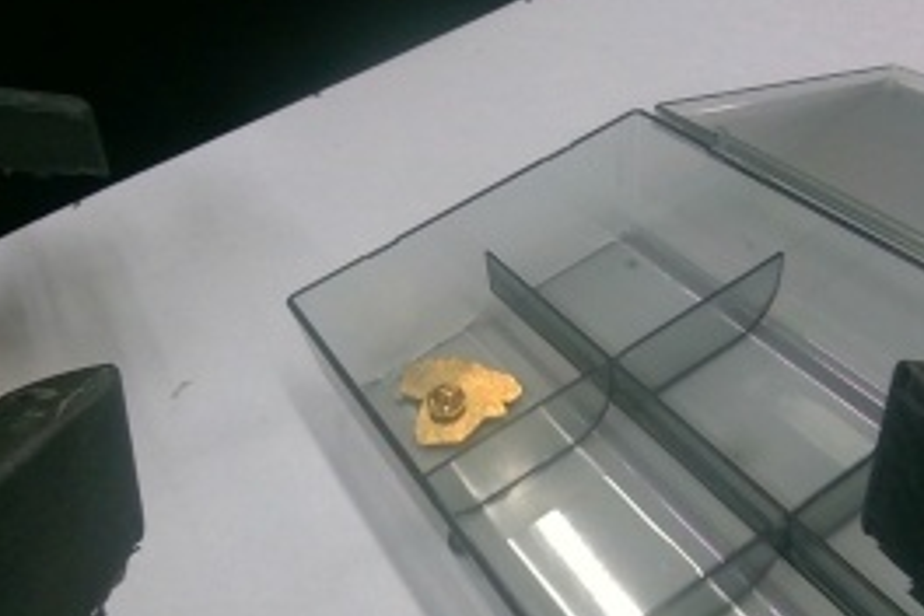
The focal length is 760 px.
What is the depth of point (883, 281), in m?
0.184
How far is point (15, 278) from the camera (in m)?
0.325
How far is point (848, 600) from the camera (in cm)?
15.5
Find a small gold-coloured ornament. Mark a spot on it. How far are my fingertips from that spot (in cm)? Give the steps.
Where the fingertips would meet: at (506, 439), depth: about 11.2 cm
Small gold-coloured ornament: at (467, 393), depth: about 22.8 cm
Forward = object depth - fingertip depth = 22.8 - 11.2 = 11.6 cm
Right of the fingertips: about -0.3 cm
Down from the fingertips: about -0.7 cm
Straight-line distance = sqrt(forward^2 + right^2 + down^2) = sqrt(11.6^2 + (-0.3)^2 + (-0.7)^2) = 11.6 cm
